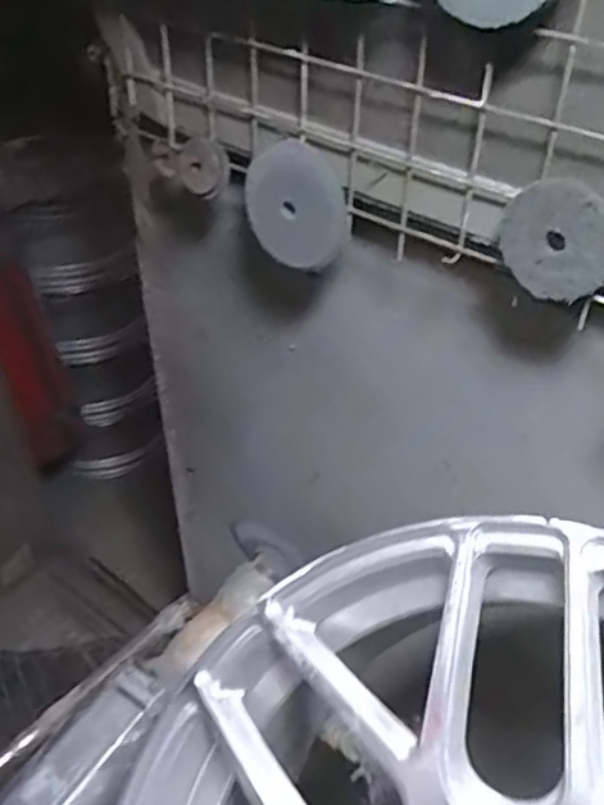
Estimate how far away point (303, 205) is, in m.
0.628
